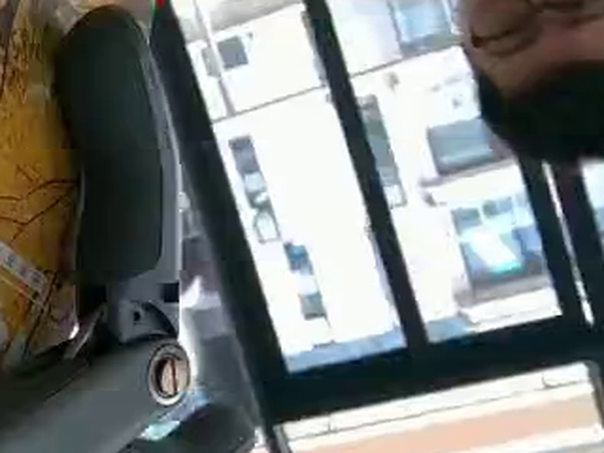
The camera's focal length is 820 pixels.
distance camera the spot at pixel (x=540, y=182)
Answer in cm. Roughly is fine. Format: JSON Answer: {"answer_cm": 339}
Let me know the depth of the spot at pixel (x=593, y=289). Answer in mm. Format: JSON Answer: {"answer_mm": 3398}
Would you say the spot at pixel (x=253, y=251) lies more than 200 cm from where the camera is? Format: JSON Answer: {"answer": true}
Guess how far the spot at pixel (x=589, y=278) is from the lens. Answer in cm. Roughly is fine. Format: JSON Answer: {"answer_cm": 339}
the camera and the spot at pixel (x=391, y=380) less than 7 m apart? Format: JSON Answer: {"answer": true}
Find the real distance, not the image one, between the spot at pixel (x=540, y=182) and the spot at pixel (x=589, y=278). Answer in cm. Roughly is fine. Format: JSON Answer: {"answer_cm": 40}
